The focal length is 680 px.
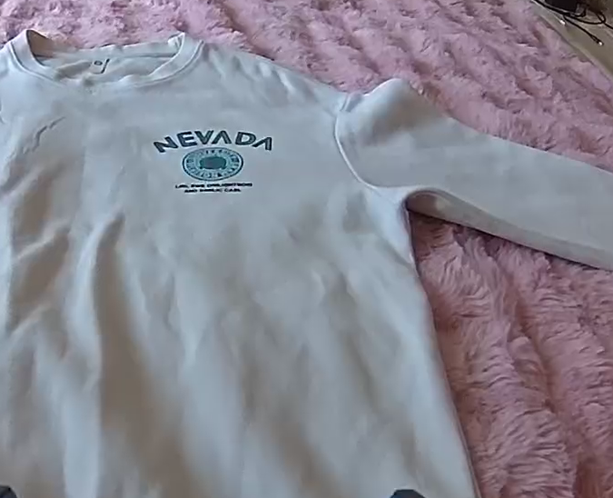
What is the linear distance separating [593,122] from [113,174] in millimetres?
544

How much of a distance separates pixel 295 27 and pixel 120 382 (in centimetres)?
56.0

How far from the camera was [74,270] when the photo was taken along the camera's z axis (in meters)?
0.416

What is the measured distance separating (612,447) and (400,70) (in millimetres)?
483

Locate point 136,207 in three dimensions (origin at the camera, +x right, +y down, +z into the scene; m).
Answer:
(-0.121, -0.031, 0.480)

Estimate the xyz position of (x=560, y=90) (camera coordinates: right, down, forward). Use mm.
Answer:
(325, -205, 807)

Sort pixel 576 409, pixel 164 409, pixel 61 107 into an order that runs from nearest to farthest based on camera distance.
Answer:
pixel 164 409 < pixel 576 409 < pixel 61 107

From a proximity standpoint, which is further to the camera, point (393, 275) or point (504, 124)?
point (504, 124)

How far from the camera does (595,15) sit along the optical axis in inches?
54.70

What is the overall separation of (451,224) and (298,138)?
151 millimetres

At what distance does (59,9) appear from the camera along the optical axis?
2.554 ft

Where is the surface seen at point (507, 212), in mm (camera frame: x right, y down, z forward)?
(164, -33, 539)

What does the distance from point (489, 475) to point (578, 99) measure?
60.0cm

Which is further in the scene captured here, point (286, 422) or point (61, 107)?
point (61, 107)

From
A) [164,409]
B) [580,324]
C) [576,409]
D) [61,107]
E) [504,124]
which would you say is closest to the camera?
[164,409]

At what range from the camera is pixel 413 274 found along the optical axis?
46.7 cm

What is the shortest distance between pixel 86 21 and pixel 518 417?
64.6cm

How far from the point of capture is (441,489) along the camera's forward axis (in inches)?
13.25

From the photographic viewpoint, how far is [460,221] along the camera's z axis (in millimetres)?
518

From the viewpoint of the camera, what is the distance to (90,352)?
0.365m

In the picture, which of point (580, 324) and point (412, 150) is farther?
point (412, 150)

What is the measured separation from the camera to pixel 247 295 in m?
0.427

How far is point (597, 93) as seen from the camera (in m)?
0.887
